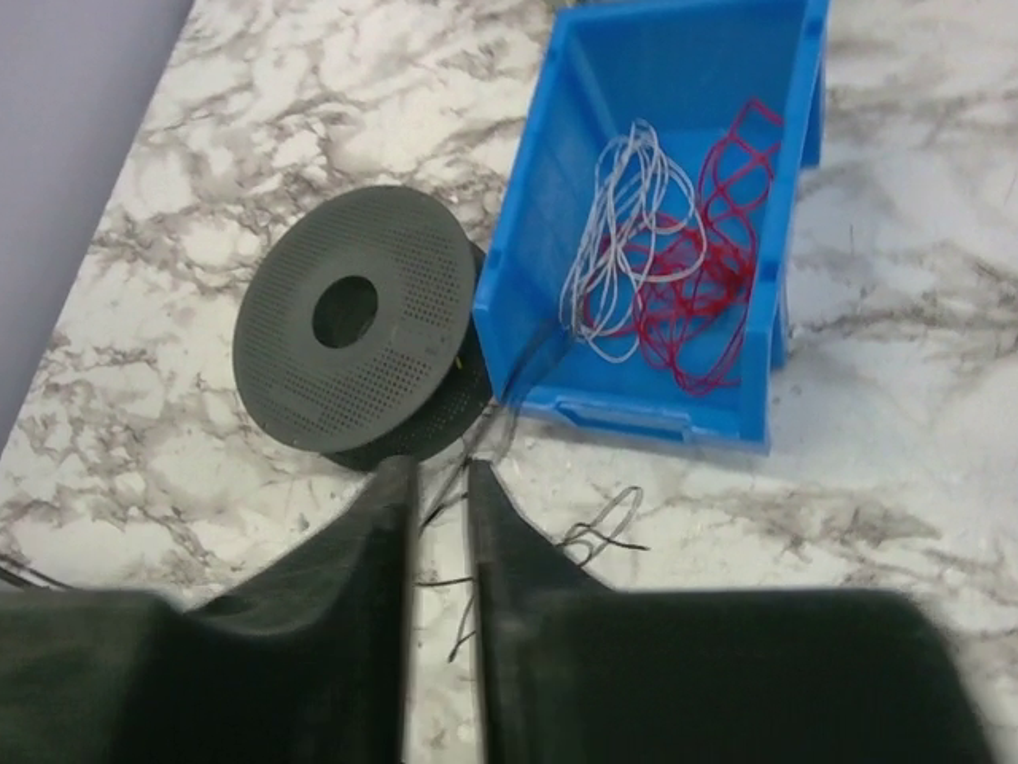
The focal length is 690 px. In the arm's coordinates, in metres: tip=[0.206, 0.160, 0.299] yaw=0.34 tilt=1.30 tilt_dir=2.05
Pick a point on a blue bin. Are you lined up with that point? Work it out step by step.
Blue bin: pixel (667, 62)
Going straight down, the gripper lands at: (680, 597)
Error right in the picture ~ 0.043 m
Error up in the picture ~ 0.308 m
Picture right, in the arm's axes = (cos(yaw), sin(yaw)) = (cos(0.34), sin(0.34)) = (0.943, 0.333)
Picture up, in the arm's axes = (-sin(yaw), cos(yaw)) = (-0.333, 0.943)
Move = error right * picture right + error up * picture up = 0.043 * (0.943, 0.333) + 0.308 * (-0.333, 0.943) = (-0.062, 0.305) m
New position = tip + move = (0.206, 0.160) + (-0.062, 0.305) = (0.144, 0.465) m
Distance to move = sqrt((-0.062)**2 + 0.305**2) = 0.311 m
Lined up (within 0.02 m)? 0.311 >= 0.02, so no
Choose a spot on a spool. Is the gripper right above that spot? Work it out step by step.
Spool: pixel (361, 381)
Going straight down, the gripper lands at: (680, 597)
Error right in the picture ~ -0.175 m
Error up in the picture ~ 0.138 m
Picture right, in the arm's axes = (cos(yaw), sin(yaw)) = (cos(0.34), sin(0.34)) = (0.943, 0.333)
Picture up, in the arm's axes = (-sin(yaw), cos(yaw)) = (-0.333, 0.943)
Move = error right * picture right + error up * picture up = -0.175 * (0.943, 0.333) + 0.138 * (-0.333, 0.943) = (-0.211, 0.072) m
New position = tip + move = (0.206, 0.160) + (-0.211, 0.072) = (-0.005, 0.232) m
Distance to move = sqrt((-0.211)**2 + 0.072**2) = 0.223 m
Lined up (within 0.02 m)? 0.223 >= 0.02, so no
